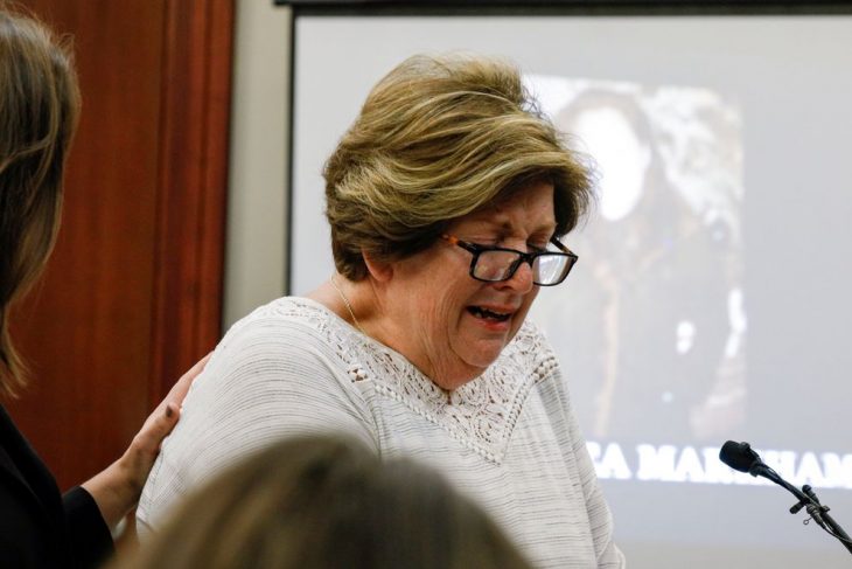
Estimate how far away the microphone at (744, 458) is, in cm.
275.8
